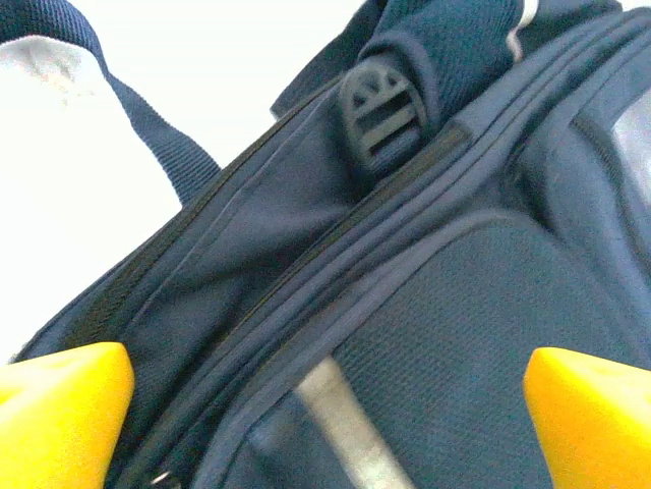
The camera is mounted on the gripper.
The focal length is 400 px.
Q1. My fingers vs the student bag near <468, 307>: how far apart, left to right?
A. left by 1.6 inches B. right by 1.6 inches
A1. B. right by 1.6 inches

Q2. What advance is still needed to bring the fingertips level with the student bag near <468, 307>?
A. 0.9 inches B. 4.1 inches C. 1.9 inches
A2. A. 0.9 inches

